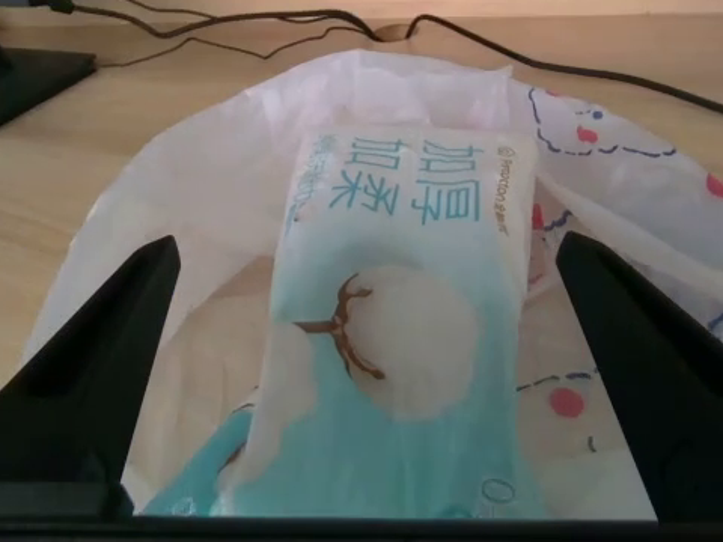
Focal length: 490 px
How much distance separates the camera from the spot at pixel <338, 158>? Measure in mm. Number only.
194

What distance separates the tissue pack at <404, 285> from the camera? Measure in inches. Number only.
5.7

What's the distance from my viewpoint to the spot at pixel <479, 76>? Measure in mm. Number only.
248

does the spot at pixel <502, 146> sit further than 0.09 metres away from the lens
yep

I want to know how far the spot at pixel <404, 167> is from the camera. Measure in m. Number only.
0.186

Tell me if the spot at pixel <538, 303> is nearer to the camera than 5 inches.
nope

